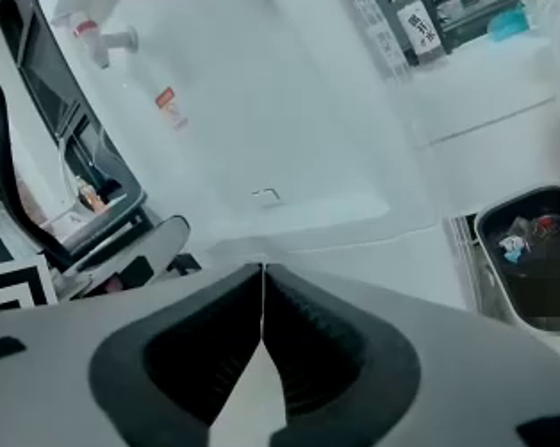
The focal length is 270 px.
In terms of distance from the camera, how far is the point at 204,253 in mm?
341

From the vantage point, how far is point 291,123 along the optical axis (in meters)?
0.198

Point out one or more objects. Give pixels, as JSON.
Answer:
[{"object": "dark bin", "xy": [559, 259]}]

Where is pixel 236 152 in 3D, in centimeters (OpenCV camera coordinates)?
(-4.1, -6.5, 24.2)

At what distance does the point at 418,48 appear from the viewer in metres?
0.457

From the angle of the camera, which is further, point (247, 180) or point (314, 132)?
point (247, 180)

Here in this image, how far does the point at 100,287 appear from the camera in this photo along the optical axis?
0.179 metres

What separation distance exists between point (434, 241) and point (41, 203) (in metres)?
2.999

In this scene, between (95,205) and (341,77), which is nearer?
(341,77)

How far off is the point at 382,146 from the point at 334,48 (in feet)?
0.214

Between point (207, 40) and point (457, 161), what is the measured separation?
49.3 centimetres

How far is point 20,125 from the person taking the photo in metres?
1.560

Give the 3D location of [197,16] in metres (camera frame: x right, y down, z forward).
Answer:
(-0.068, -0.161, 0.165)

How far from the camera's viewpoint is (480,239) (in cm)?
36.2

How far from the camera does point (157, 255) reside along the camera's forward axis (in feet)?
0.711

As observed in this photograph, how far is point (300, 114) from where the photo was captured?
0.189 m

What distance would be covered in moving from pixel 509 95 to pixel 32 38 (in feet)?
8.702

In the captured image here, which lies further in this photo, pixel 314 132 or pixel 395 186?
pixel 314 132
